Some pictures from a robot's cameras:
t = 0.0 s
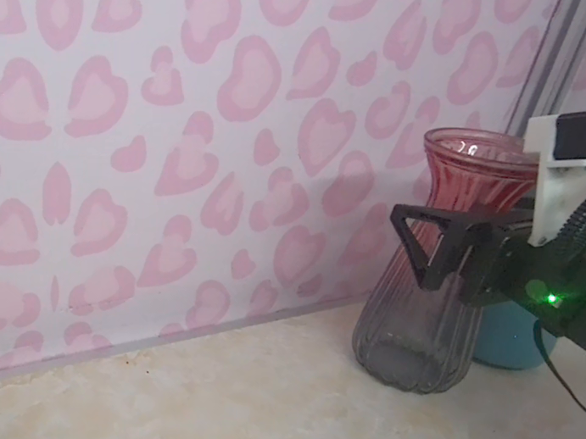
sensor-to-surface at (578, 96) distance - 857 millimetres
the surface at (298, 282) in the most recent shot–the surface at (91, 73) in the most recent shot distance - 371 millimetres
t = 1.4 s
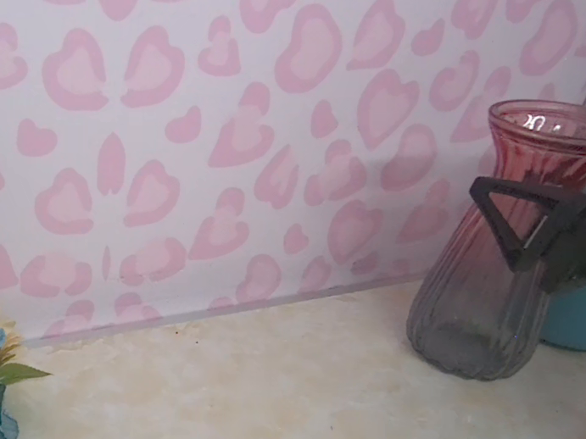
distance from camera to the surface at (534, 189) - 556 millimetres
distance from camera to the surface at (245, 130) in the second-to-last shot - 610 millimetres
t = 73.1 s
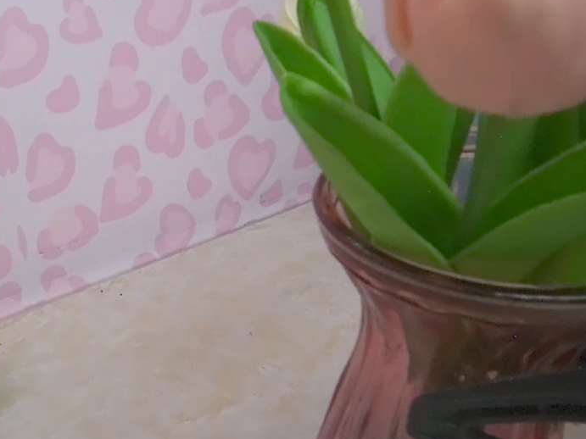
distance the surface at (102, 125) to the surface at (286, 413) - 337 millimetres
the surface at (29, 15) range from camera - 510 millimetres
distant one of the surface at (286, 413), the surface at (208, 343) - The surface at (208, 343)
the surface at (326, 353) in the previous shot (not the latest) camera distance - 609 millimetres
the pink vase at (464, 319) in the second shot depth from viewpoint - 619 millimetres
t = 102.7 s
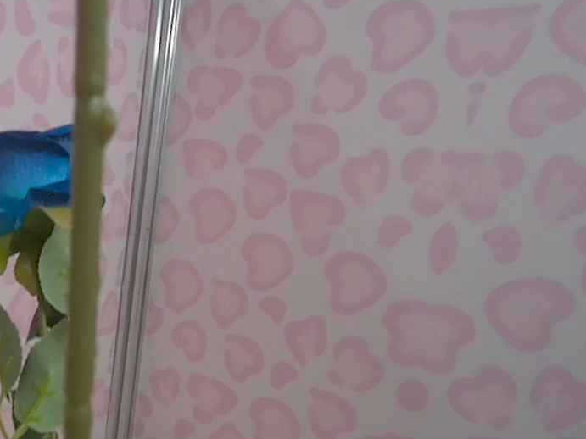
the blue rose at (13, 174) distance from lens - 217 millimetres
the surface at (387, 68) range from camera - 766 millimetres
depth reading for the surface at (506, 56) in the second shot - 764 millimetres
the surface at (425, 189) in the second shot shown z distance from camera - 783 millimetres
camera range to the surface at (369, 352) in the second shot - 627 millimetres
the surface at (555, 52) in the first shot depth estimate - 838 millimetres
